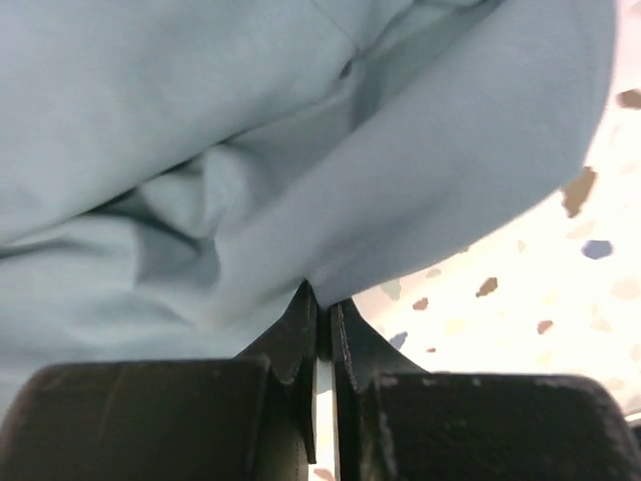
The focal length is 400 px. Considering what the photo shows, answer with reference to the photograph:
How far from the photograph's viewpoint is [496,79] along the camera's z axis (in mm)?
142

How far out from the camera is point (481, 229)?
0.545ft

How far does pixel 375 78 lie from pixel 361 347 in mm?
123

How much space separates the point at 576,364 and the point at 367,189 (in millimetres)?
188

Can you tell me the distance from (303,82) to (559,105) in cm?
9.7

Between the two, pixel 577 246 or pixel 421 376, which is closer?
pixel 421 376

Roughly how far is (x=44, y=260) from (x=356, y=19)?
0.184 metres

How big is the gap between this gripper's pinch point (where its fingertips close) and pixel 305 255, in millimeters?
19

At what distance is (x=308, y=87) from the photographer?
15.4 cm

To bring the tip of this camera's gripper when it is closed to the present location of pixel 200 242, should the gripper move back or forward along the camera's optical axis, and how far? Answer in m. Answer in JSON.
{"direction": "forward", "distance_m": 0.049}

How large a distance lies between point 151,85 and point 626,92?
20.3 centimetres

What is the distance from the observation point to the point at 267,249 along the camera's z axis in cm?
16.5

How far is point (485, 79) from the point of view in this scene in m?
0.142

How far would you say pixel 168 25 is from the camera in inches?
5.36

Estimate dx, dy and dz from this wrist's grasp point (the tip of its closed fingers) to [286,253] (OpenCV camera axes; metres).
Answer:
(-0.016, -0.015, 0.013)

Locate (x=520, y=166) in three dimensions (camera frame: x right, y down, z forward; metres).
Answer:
(0.076, -0.032, 0.155)

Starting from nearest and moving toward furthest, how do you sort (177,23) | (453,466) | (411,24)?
(453,466)
(177,23)
(411,24)

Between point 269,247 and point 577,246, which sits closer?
point 269,247

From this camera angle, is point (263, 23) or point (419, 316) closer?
point (263, 23)

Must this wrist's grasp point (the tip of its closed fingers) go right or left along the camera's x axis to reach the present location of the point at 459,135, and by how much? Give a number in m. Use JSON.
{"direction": "right", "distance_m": 0.051}

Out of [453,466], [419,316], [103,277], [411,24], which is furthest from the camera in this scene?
[419,316]

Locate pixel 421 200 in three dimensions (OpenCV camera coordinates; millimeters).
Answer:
(37, -18, 156)

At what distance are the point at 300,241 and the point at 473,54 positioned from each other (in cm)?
9.4

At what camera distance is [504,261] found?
215 millimetres

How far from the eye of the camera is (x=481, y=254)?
214mm

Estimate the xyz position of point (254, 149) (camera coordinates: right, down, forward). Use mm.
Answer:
(-32, -43, 174)

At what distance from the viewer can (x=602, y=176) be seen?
19.3 cm
